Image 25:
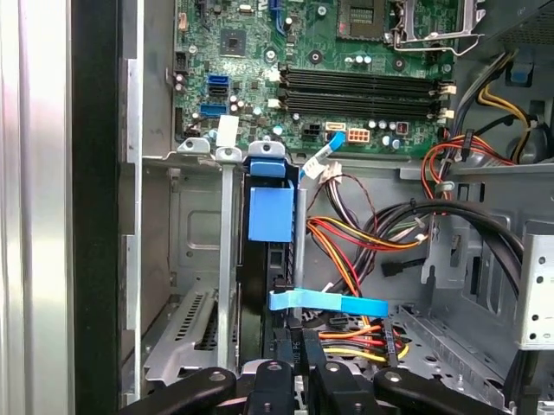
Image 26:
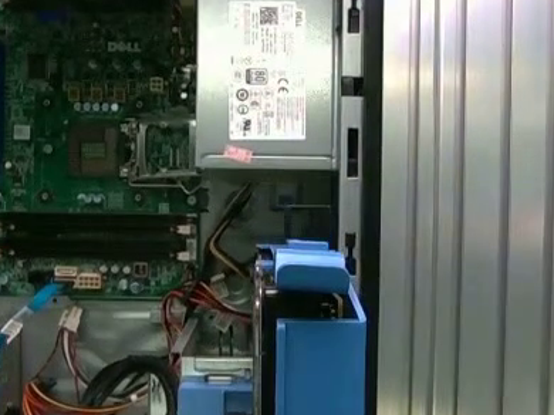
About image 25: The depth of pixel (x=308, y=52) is 29.5 centimetres.
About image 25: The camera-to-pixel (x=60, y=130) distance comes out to 30.7 centimetres.
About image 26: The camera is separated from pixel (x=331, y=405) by 12.0 centimetres.
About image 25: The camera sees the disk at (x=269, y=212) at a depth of 16.5 centimetres.
